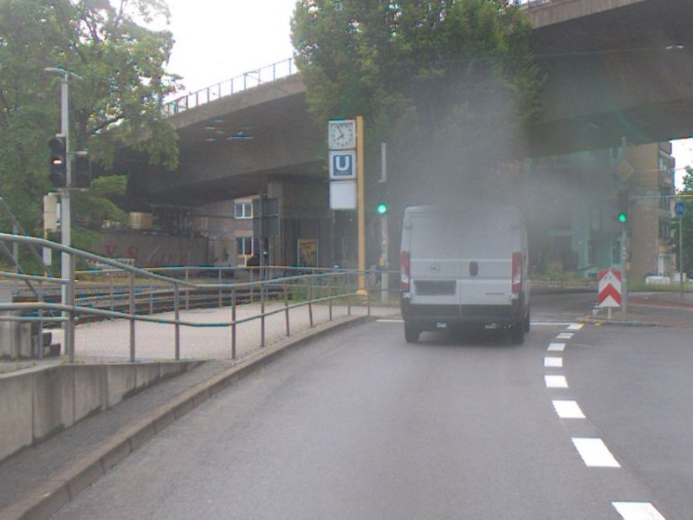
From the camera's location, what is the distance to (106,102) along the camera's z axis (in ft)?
213

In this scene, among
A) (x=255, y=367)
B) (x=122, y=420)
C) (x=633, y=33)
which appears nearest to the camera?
(x=122, y=420)

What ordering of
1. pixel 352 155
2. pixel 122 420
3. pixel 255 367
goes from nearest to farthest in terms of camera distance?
1. pixel 122 420
2. pixel 255 367
3. pixel 352 155

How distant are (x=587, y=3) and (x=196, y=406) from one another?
3434cm

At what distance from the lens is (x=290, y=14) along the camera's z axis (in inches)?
1596

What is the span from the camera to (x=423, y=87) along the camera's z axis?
1636 inches

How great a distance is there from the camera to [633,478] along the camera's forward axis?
31.7 feet

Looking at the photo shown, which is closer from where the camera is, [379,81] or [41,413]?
[41,413]

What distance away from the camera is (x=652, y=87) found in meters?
48.8

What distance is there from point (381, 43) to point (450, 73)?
7.06 feet

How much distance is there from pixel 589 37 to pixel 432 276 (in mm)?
28725

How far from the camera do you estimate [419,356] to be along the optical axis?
2031 centimetres

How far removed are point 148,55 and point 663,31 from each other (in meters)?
26.5

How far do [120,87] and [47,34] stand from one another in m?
4.58

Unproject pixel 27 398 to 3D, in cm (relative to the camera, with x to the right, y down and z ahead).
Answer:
(-214, 88, 945)

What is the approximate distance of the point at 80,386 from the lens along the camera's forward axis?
1092cm

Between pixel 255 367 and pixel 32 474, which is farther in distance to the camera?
pixel 255 367

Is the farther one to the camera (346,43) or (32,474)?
(346,43)

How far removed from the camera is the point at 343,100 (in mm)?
39203

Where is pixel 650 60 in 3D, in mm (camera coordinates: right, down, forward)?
(10563, -6605, 48301)

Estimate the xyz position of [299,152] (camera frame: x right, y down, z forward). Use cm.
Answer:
(-260, -560, 7691)

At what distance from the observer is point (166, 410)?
39.7 feet

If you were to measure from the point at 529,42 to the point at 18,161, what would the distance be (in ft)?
96.6
